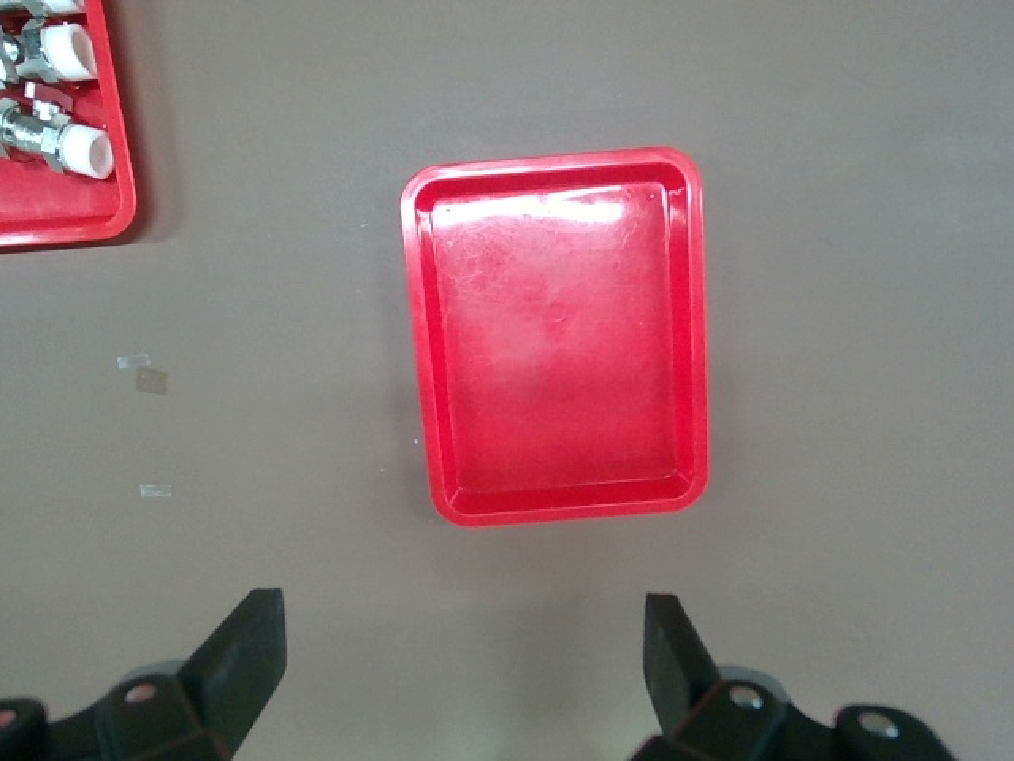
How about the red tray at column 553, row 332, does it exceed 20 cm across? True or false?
true
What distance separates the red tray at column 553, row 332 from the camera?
58.3 cm
